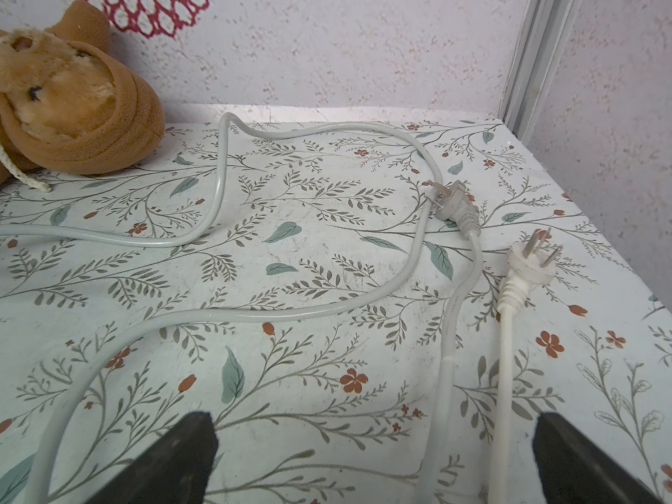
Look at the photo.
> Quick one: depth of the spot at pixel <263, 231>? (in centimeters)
29
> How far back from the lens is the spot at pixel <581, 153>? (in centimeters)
35
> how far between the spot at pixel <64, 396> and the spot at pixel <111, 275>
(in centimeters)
8
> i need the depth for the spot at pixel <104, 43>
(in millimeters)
372
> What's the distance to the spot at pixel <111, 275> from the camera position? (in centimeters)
26
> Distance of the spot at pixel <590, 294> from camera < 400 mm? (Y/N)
Y
